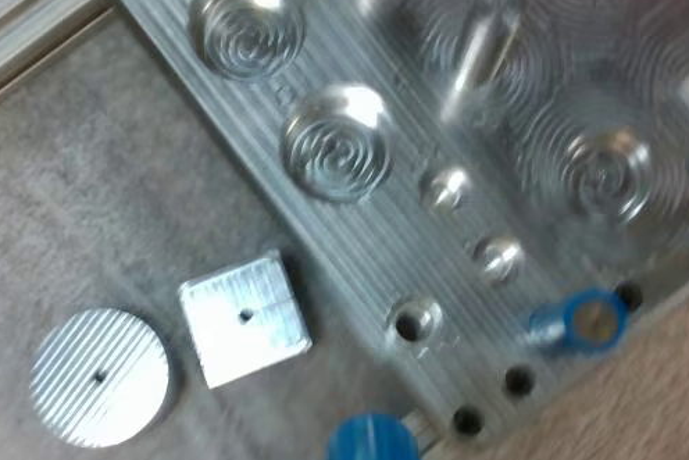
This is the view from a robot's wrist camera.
Operator: For a two-finger grasp, how wide is the round ribbed disc? Tell me briefly.
Robot: Close to 2.0 inches.
Operator: What's the range from the camera to the round ribbed disc? Tell me briefly.
Robot: Roughly 12.4 inches.
